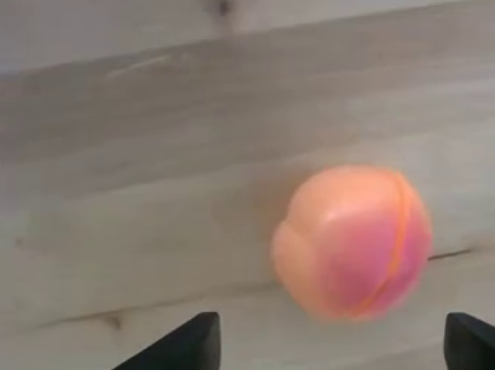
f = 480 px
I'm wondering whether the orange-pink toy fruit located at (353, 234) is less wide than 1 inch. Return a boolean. False
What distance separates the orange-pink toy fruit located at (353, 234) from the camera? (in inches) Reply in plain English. Its depth is about 5.4 inches.
